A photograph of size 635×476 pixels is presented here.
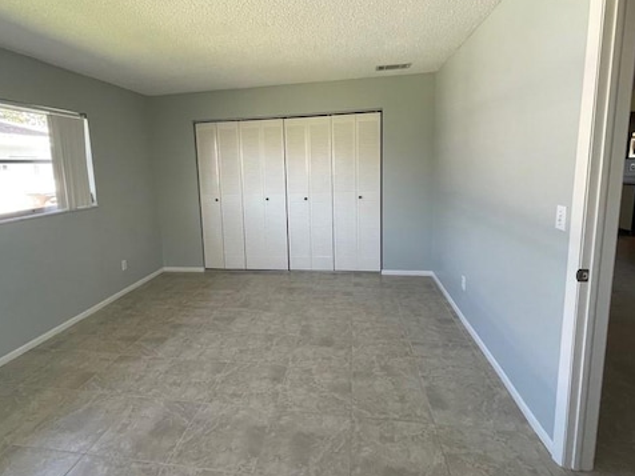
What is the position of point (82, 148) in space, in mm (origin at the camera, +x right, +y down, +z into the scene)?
(-2335, -890, 3047)

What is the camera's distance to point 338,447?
5.73ft

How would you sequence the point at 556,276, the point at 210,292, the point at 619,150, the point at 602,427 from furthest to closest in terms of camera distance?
the point at 210,292
the point at 602,427
the point at 556,276
the point at 619,150

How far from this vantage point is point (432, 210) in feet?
13.4

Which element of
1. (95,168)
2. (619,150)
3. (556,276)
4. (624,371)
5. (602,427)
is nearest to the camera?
(619,150)

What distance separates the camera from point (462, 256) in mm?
3061

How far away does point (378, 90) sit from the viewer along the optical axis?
384 centimetres

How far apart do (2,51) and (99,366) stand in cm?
248

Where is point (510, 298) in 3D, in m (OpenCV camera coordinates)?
(1.14, 0.35, 2.14)

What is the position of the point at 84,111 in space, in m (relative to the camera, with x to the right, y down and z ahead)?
(-2.32, -1.27, 3.04)

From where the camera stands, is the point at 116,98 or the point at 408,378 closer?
the point at 408,378

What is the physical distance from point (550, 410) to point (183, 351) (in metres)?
2.33

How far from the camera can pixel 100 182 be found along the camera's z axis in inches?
130

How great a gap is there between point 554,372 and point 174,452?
187 cm

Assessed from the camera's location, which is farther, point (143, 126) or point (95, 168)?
point (143, 126)

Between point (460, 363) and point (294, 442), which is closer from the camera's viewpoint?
point (294, 442)

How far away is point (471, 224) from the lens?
2.77 metres

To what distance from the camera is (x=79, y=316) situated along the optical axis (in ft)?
10.1

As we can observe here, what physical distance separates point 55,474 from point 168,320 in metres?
1.61

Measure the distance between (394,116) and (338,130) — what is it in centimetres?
66

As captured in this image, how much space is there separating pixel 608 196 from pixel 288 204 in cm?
327

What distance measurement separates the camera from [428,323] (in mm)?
3079

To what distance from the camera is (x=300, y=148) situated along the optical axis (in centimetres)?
409
